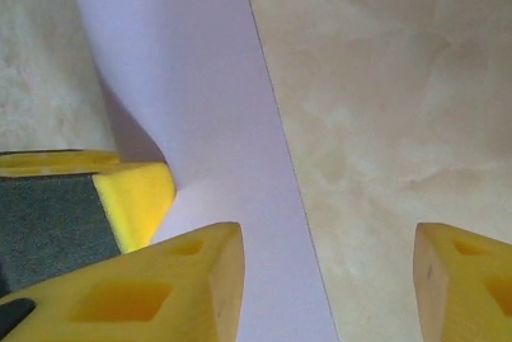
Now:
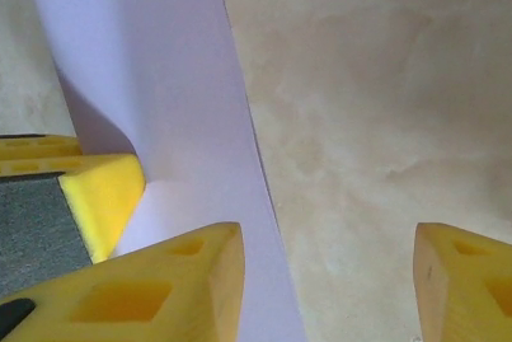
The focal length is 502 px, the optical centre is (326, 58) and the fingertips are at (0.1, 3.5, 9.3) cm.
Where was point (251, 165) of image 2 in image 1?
[282, 173]
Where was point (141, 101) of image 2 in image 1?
[173, 113]
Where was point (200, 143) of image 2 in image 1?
[231, 153]
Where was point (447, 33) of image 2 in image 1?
[463, 56]
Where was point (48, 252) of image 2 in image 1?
[83, 249]
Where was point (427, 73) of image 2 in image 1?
[445, 91]
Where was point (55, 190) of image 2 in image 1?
[89, 188]
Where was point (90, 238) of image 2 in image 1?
[122, 236]
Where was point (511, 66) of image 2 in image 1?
out of view
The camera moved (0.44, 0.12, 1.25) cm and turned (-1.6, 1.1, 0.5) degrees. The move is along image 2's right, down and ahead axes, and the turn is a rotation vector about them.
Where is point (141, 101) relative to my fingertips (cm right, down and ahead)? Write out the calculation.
Match in image 1: (173, 113)
Lens distortion: small
Without the rotation = (173, 113) rotated by (1.6, -1.1, -0.5) degrees = (163, 101)
Parallax in x = 163 - 141 = 22 px
Pixels from centre = 163 - 326 = -163 px
Depth = (focal length * move right - pixels from centre * move ahead) / parallax = (502 * 0.44 - (-163) * 1.25) / 22 = (220.88 - (-203.75)) / 22 = 424.63 / 22 = 19.3 cm
Right of the camera = (x - centre x) * depth / focal length = (141 - 326) * 19.3 / 502 = -7.1 cm
Down from the camera = (y - centre y) * depth / focal length = (101 - 58) * 19.3 / 502 = 1.7 cm
From the fingertips = (right, down, depth) - fingertips = (-7.1, 1.7, 19.3) - (0.1, 3.5, 9.3) = (-7.2, -1.8, 10.0) cm
If I closed now, would that point be between the fingertips? no
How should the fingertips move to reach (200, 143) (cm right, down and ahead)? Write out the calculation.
Match in image 1: (231, 153)
Lens distortion: small
Without the rotation = (231, 153) rotated by (1.6, -1.1, -0.5) degrees = (222, 140)
Parallax in x = 222 - 200 = 22 px
Pixels from centre = 222 - 326 = -104 px
Depth = (focal length * move right - pixels from centre * move ahead) / parallax = (502 * 0.44 - (-104) * 1.25) / 22 = (220.88 - (-130)) / 22 = 350.88 / 22 = 15.9 cm
Right of the camera = (x - centre x) * depth / focal length = (200 - 326) * 15.9 / 502 = -4.0 cm
Down from the camera = (y - centre y) * depth / focal length = (143 - 58) * 15.9 / 502 = 2.7 cm
From the fingertips = (right, down, depth) - fingertips = (-4.0, 2.7, 15.9) - (0.1, 3.5, 9.3) = (-4.1, -0.8, 6.6) cm
If I closed now, would that point be between the fingertips? no
